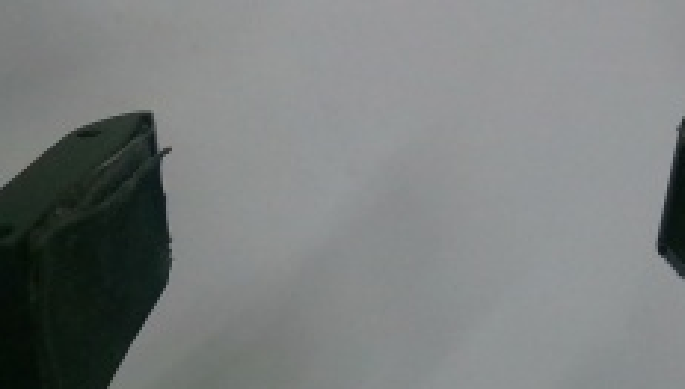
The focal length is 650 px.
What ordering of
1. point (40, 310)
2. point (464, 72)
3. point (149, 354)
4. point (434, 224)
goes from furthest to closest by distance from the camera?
point (464, 72) > point (434, 224) > point (149, 354) > point (40, 310)

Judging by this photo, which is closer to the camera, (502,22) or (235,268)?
(235,268)

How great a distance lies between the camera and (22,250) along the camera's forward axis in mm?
69

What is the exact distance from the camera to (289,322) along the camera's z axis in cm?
15.0

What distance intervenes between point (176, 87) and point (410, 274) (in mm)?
80

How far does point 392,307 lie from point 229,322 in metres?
0.039

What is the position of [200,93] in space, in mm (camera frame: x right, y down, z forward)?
(-38, -28, 176)

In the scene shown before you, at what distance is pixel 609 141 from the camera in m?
0.194

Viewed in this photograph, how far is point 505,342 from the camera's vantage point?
157 mm

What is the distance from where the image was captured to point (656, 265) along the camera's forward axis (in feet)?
0.574

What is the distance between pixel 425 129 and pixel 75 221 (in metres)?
0.123

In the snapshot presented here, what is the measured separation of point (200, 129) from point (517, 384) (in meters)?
0.102

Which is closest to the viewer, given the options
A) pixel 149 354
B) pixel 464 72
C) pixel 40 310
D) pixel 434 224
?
pixel 40 310

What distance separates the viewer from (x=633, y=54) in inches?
8.48

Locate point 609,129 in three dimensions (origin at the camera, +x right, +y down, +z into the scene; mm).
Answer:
(84, -20, 196)

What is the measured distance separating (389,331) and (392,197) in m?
0.036

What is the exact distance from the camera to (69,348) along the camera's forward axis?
0.075 meters

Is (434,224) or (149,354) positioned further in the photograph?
(434,224)

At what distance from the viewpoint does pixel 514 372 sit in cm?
15.3

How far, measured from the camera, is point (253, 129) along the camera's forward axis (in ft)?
0.570

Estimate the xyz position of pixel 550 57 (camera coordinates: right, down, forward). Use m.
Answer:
(0.069, -0.045, 0.207)

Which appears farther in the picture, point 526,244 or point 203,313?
point 526,244

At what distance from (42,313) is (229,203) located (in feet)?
0.302
